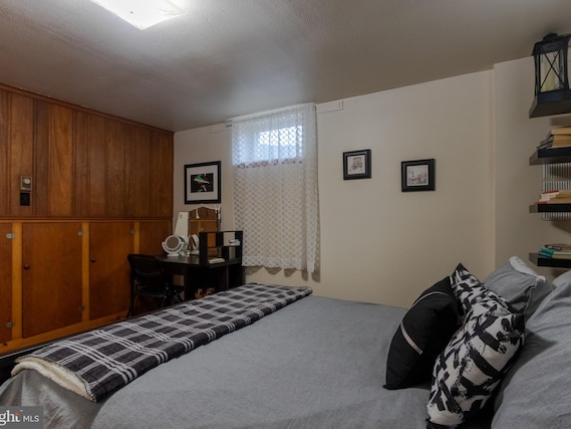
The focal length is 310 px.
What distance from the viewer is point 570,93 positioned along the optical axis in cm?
173

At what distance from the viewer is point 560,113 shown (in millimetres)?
2024

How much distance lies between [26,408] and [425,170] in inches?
111

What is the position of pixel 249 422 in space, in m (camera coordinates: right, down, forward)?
(-0.10, 0.61, 0.91)

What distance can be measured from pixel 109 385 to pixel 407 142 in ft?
8.68

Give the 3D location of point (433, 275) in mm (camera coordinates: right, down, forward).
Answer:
(1263, 523, 2609)

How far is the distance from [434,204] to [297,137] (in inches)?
58.0

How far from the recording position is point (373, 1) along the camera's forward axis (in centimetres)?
165

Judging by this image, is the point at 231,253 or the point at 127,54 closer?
the point at 127,54

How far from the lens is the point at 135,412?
3.27ft

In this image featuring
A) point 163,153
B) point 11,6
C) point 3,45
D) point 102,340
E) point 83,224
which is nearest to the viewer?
point 102,340

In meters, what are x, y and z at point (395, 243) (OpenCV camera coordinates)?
(1.00, 0.26, 2.76)

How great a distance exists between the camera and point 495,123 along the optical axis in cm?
228

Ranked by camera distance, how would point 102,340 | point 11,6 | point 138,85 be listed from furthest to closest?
point 138,85
point 11,6
point 102,340

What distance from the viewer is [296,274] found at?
3299 millimetres

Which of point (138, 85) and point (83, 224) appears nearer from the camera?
point (138, 85)

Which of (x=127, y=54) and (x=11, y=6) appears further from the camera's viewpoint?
(x=127, y=54)

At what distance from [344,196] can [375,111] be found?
0.84 m

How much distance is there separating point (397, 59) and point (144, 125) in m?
3.02

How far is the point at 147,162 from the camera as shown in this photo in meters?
3.93

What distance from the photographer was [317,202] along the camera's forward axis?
3126mm

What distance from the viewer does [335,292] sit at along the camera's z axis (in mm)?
3071

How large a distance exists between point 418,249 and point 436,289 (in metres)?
1.36
